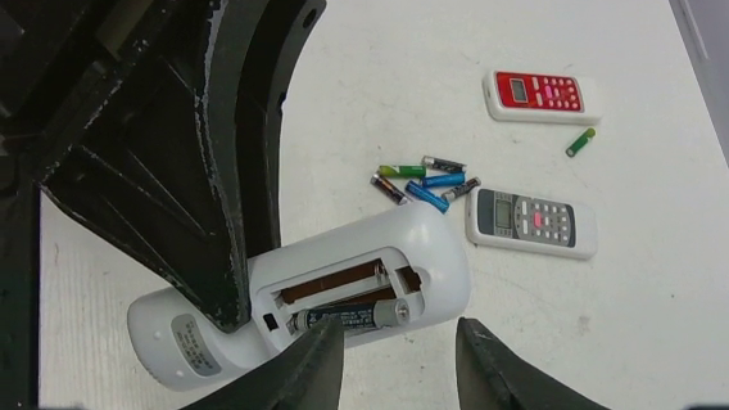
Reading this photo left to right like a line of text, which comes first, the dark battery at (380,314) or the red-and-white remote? The dark battery.
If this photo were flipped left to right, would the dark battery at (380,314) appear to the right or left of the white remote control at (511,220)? Right.
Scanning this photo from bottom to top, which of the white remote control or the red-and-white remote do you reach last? The red-and-white remote.
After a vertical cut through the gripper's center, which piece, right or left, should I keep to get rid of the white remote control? Left.
